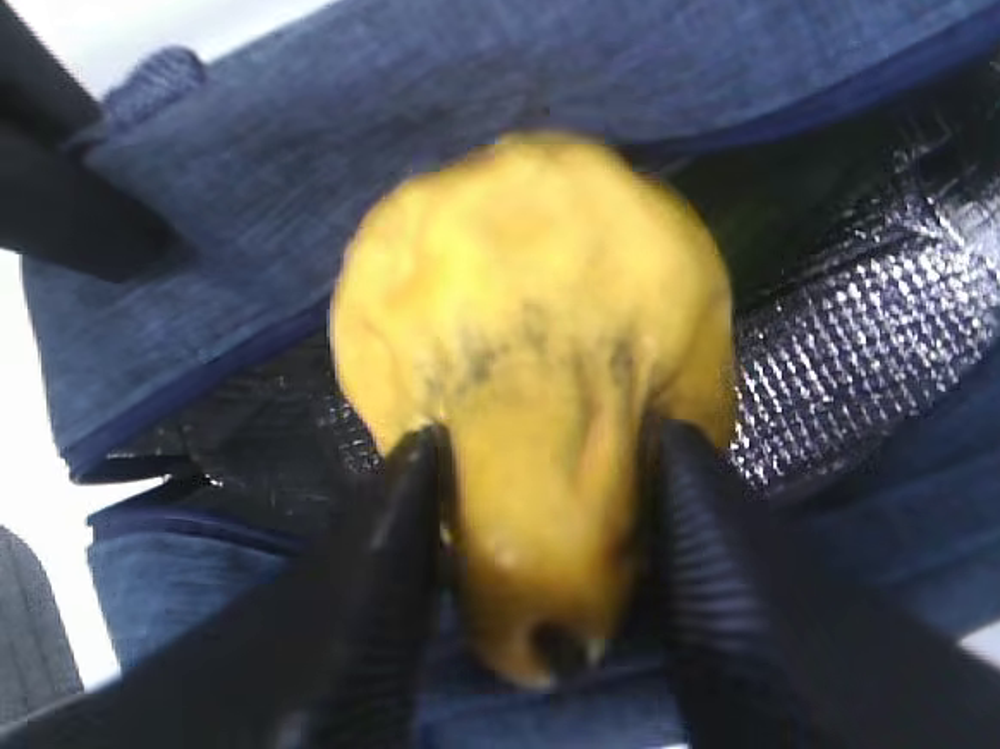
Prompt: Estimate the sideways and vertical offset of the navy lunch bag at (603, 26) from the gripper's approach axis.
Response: right: 0.9 cm; up: 6.0 cm

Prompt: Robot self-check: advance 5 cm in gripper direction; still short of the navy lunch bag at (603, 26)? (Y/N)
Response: N

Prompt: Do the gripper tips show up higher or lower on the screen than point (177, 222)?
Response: lower

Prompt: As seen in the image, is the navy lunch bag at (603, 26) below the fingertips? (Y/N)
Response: N

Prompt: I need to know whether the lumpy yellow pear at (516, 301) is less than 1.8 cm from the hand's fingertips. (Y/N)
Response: N

